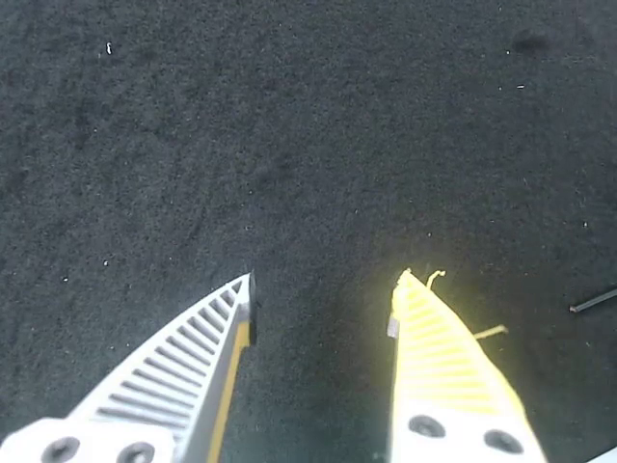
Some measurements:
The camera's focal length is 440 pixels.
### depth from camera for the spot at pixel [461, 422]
7.6 centimetres

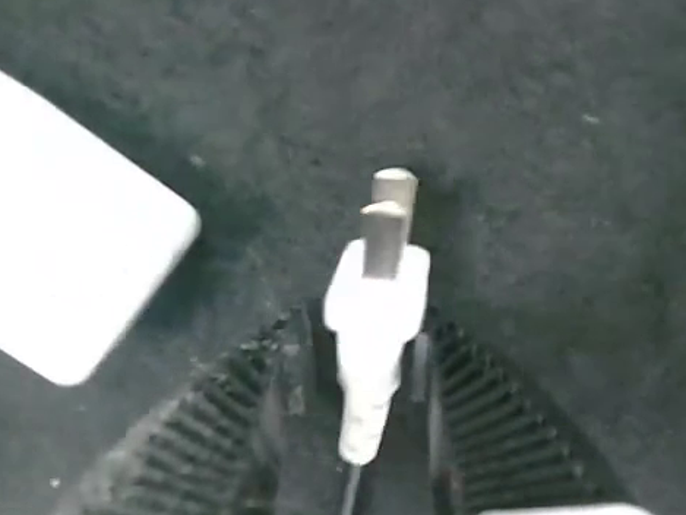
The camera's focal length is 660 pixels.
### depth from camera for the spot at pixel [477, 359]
10.8 centimetres

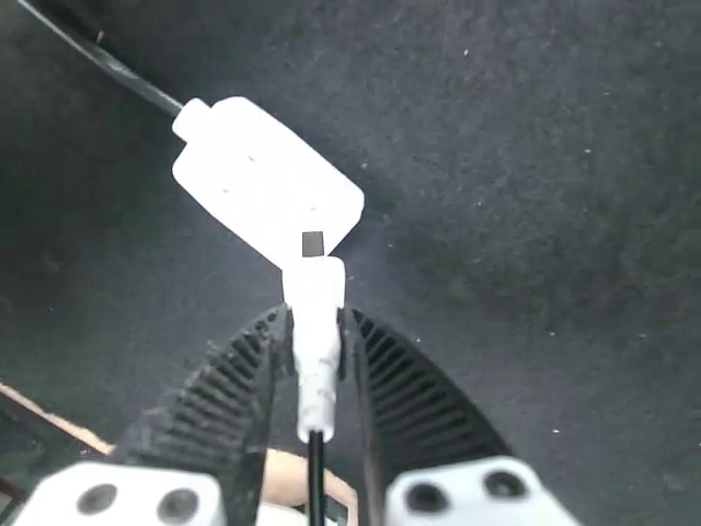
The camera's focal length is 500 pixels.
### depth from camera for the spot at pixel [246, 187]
14.0 centimetres

